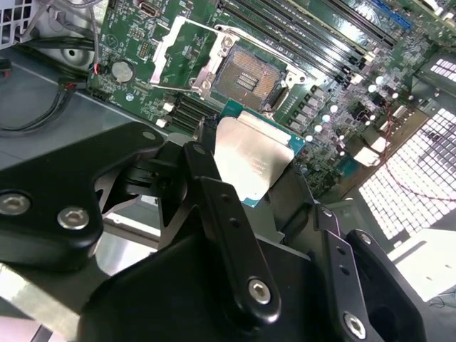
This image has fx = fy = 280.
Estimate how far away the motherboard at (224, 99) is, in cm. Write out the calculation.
Actual size ≈ 32.2 cm
Edge pixels: (100, 99), (410, 99)
Size in pixels = 410 - 100 = 310 px
Depth = focal length * actual size / size in pixels = 280 * 32.2 / 310 = 29.1 cm
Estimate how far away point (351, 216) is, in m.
0.288
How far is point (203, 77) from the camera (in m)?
0.280
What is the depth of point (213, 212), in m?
0.080
